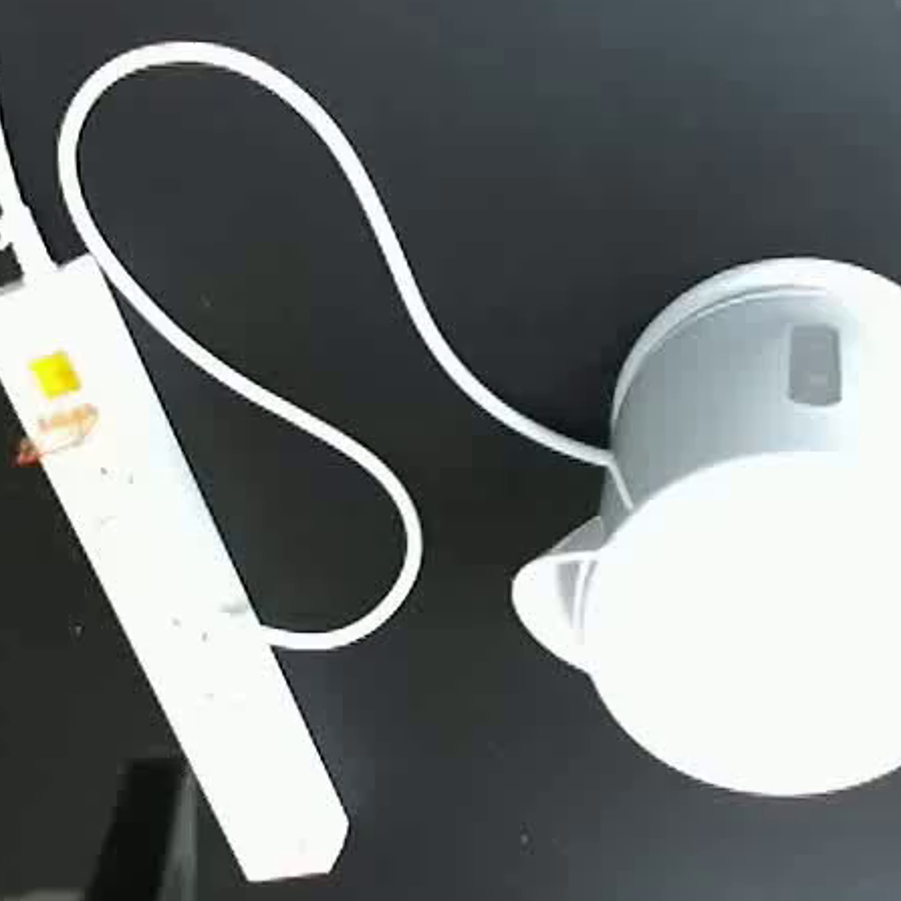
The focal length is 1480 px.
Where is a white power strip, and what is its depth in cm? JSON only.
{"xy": [160, 565], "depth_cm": 69.3}
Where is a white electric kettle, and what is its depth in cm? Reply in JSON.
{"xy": [775, 613], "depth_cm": 45.8}
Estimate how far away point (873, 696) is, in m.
0.463
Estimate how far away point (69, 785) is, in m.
0.830
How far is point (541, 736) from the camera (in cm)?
72.6
